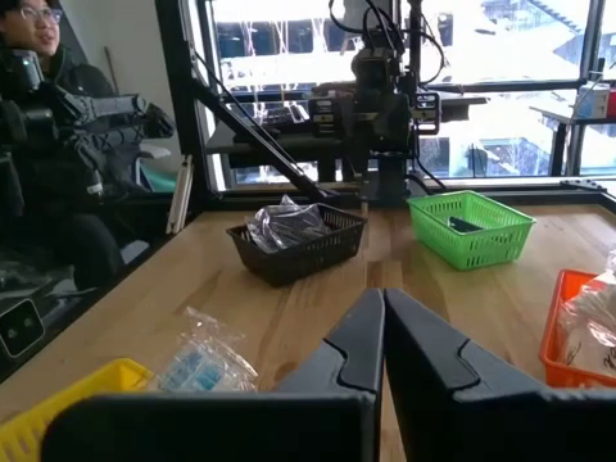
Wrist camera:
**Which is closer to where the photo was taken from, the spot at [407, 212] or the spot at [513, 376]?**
the spot at [513, 376]

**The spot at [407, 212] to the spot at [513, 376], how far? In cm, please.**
66.7 centimetres

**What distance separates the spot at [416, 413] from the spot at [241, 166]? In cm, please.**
103.6 centimetres

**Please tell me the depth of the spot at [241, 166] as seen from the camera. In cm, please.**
107.3 centimetres

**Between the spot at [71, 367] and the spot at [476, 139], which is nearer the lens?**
the spot at [71, 367]

